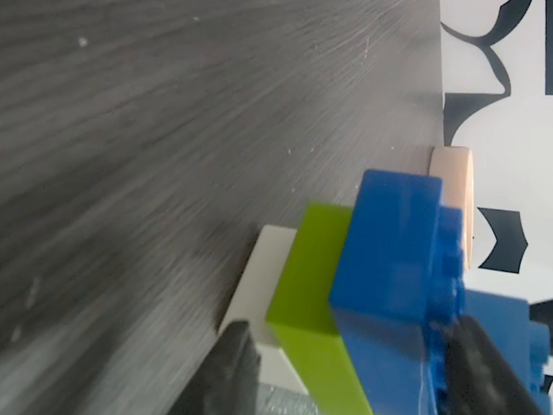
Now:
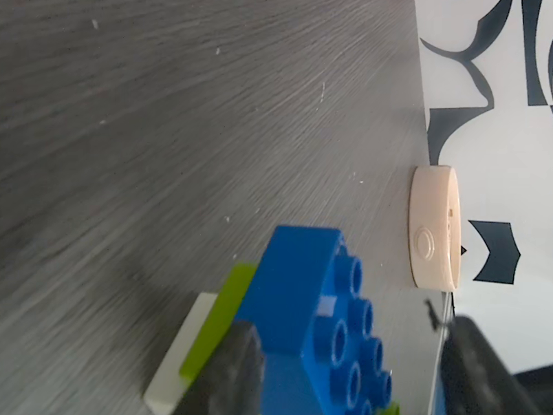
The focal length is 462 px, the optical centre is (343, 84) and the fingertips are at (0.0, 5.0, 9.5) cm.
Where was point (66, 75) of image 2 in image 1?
out of view
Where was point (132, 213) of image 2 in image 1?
[215, 120]
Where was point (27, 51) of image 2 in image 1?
out of view
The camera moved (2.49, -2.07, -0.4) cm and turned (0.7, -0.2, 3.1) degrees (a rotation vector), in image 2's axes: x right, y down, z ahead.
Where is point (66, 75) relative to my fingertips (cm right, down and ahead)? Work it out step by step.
Same point in image 1: out of view, so can't triangulate
Estimated depth ≈ 10.8 cm
Right of the camera = (x - centre x) × depth / focal length = (66 - 343) × 10.8 / 462 = -6.5 cm
Down from the camera = (y - centre y) × depth / focal length = (75 - 84) × 10.8 / 462 = -0.2 cm
Offset = (right, down, depth) - fingertips = (-6.5, -0.2, 10.8) - (0.0, 5.0, 9.5) = (-6.5, -5.2, 1.3) cm
Would closing now pinch that exact spot? no
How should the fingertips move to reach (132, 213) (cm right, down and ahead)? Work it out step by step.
Same point in image 1: (215, 120)
Lens distortion: small
With the camera's turn undone = (215, 120) rotated by (-0.7, 0.2, -3.1) degrees = (219, 132)
Disparity in x = 219 - 132 = 87 px
Pixels from centre = 219 - 343 = -124 px
Depth = (focal length × move right - pixels from centre × move ahead) / disparity = (462 × 2.49 - (-124) × (-0.4)) / 87 = (1150.38 - 49.6) / 87 = 1100.78 / 87 = 12.7 cm
Right of the camera ≈ -5.8 cm
Down from the camera ≈ 3.3 cm
Offset = (right, down, depth) - fingertips = (-5.8, 3.3, 12.7) - (0.0, 5.0, 9.5) = (-5.8, -1.7, 3.2) cm
Would closing now pinch that exact spot? no
